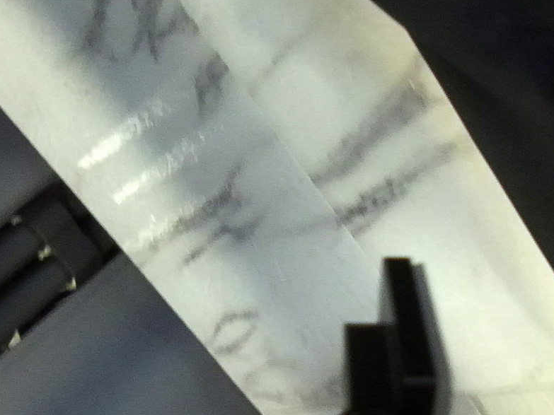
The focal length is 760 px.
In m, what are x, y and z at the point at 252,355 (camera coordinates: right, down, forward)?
(-0.013, 0.080, 0.409)

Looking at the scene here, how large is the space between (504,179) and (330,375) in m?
0.17

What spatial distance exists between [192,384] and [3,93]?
18.8 centimetres

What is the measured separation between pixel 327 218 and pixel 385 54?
0.08m

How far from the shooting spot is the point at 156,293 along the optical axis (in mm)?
439

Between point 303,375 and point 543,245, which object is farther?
point 303,375

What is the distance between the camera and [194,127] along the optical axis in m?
0.32

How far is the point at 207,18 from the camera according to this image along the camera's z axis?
28.4 centimetres

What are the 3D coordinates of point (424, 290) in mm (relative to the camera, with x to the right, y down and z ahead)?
(25, 14, 130)

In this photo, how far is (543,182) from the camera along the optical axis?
22.8 centimetres

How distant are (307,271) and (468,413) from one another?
0.319 feet

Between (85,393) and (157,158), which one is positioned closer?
(157,158)

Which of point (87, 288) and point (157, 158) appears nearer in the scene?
point (157, 158)

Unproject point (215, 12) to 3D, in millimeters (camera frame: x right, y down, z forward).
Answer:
(-21, -68, 280)

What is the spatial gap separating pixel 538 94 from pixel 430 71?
0.04m

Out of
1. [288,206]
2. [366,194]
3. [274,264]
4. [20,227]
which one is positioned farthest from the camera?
[20,227]

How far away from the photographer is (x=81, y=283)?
423 millimetres

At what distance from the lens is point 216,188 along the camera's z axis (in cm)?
34.1

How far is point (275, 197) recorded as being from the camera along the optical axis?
32.2 cm

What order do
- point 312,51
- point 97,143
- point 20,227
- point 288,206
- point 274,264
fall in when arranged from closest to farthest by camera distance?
1. point 312,51
2. point 288,206
3. point 274,264
4. point 97,143
5. point 20,227

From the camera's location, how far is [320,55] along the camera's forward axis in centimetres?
26.5

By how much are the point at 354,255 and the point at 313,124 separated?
0.200 feet

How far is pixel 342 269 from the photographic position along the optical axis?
324mm
